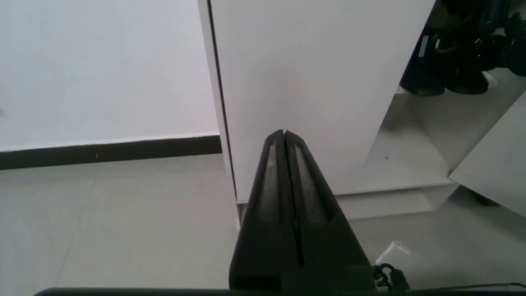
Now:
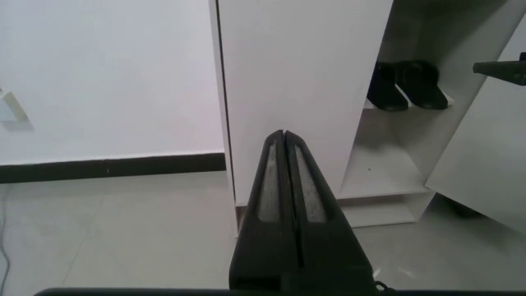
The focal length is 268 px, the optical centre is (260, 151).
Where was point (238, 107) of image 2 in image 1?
[237, 99]
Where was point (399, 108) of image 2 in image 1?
[432, 92]
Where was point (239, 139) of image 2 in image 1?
[239, 136]
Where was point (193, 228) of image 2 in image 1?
[191, 220]
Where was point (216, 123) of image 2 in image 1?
[213, 104]
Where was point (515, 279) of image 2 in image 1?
out of view
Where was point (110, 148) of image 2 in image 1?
[96, 132]
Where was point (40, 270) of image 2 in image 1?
[29, 267]
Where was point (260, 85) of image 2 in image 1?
[264, 72]
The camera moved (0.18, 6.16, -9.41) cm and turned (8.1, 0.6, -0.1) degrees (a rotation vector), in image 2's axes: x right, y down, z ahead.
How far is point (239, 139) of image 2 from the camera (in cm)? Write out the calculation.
Same point in image 1: (239, 136)
Lens distortion: small
Without the rotation = (239, 136) rotated by (-8.1, -0.6, 0.1) degrees = (236, 174)
Shift in y = 174 − 139 = 35 px
Pixels from centre = 174 − 151 = 23 px
Depth = (focal length × move down − pixels from centre × move ahead) ÷ shift = (268 × 6.16 − 23 × (-9.41)) ÷ 35 = (1650.88 − (-216.43)) ÷ 35 = 1867.31 ÷ 35 = 53.4 cm
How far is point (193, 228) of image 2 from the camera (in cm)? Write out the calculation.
Same point in image 1: (191, 220)
Lens distortion: small
Without the rotation = (191, 220) rotated by (-8.1, -0.6, 0.1) degrees = (184, 262)
Shift in y = 262 − 228 = 34 px
Pixels from centre = 262 − 151 = 111 px
Depth = (focal length × move down − pixels from centre × move ahead) ÷ shift = (268 × 6.16 − 111 × (-9.41)) ÷ 34 = (1650.88 − (-1044.51)) ÷ 34 = 2695.39 ÷ 34 = 79.3 cm
